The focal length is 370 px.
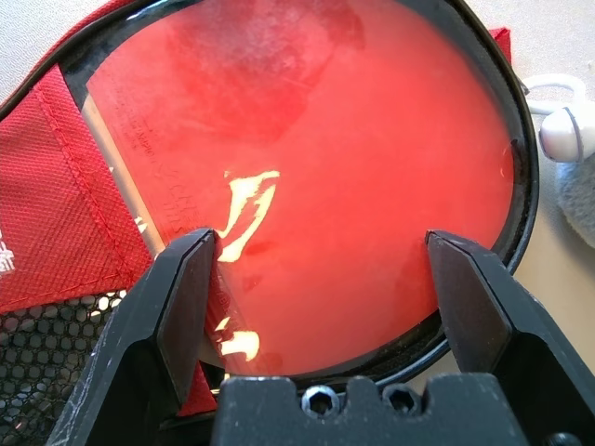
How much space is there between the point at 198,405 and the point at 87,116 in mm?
96

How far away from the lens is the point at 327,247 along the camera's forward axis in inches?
4.66

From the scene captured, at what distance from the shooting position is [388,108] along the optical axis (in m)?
0.132

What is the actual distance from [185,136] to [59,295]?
0.061 metres

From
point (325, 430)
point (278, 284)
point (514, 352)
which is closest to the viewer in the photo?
point (325, 430)

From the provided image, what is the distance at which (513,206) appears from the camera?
12.8 centimetres

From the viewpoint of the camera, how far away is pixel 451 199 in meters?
0.126

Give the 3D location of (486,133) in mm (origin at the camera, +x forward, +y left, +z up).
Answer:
(134, -72, 33)

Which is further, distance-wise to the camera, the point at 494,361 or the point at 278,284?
the point at 278,284

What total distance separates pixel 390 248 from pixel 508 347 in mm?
50

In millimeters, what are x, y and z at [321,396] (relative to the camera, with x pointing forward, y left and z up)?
(60, -5, -29)

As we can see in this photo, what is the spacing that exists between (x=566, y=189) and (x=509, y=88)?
0.144ft

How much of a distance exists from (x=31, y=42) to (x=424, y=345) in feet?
0.560

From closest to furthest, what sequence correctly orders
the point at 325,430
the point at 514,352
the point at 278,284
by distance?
the point at 325,430, the point at 514,352, the point at 278,284

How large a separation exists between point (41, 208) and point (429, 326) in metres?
0.123

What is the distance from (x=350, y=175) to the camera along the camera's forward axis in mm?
125

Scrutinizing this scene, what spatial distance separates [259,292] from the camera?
0.113m

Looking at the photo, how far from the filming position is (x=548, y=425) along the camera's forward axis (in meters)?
0.068

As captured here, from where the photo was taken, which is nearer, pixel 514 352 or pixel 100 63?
pixel 514 352

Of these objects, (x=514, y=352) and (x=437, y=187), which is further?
(x=437, y=187)

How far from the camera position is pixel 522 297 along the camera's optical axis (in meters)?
0.080

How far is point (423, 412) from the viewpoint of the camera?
0.183 feet

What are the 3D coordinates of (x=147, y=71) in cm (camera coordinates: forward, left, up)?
(12.6, 5.0, 5.3)
